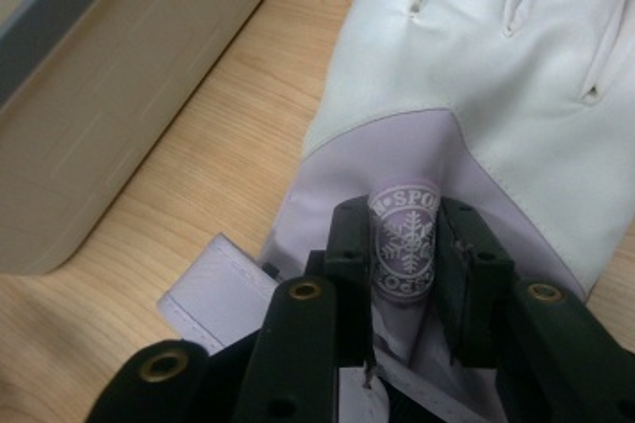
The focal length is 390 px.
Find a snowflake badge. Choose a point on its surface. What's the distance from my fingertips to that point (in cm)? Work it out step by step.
Where the fingertips would meet: at (393, 236), depth ≈ 11.2 cm
Snowflake badge: at (405, 243), depth ≈ 9.2 cm
Ahead = object depth - fingertip depth = 9.2 - 11.2 = -2.0 cm
Right of the fingertips ≈ 0.1 cm
Down from the fingertips ≈ 0.1 cm
Straight-line distance = √(ahead² + right² + down²) = √((-2.0)² + 0.1² + 0.1²) = 2.0 cm
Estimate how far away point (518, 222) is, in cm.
10.7
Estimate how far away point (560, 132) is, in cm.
10.8
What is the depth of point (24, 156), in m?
0.167
